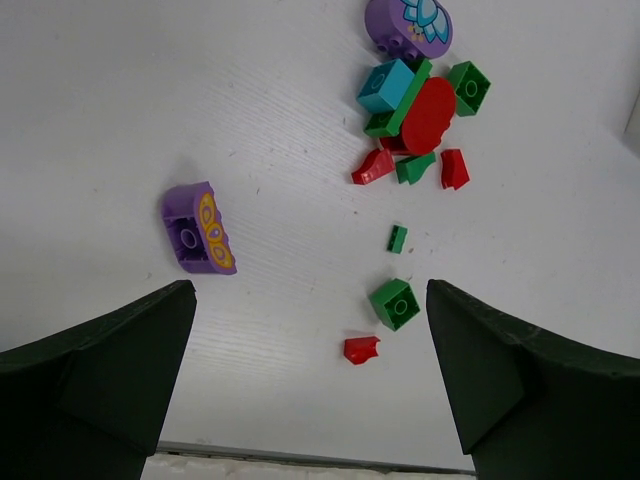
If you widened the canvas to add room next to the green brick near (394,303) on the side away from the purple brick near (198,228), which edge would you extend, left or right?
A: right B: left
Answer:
A
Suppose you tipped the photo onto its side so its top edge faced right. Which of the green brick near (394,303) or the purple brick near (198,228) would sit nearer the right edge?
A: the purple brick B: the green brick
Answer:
A
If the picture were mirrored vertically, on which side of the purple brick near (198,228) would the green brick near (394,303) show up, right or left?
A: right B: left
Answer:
A
